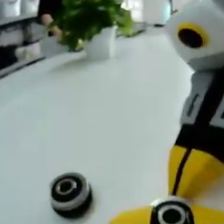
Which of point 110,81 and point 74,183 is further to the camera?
point 110,81

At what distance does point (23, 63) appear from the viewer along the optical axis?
205.4 centimetres

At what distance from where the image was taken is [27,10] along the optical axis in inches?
72.86

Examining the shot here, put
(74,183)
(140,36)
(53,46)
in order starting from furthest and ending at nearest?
(140,36)
(53,46)
(74,183)

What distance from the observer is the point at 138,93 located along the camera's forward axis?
1.191 feet

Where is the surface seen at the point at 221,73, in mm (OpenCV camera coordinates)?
(97, -36, 145)

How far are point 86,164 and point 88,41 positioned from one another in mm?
626

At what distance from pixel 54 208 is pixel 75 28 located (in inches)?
27.17

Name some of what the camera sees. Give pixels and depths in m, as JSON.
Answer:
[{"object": "potted plant", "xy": [89, 23], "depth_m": 0.670}]

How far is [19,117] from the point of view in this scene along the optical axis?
36.8cm

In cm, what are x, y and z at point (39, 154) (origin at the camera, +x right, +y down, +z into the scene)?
(-10.2, 5.5, 23.8)

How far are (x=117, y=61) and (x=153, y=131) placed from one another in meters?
0.488

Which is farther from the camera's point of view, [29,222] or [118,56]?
[118,56]

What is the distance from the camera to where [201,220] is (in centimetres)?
7.8

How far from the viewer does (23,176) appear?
204mm

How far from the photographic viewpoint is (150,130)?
238mm

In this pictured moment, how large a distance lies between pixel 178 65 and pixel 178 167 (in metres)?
0.440

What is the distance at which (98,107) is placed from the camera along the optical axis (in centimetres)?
33.4
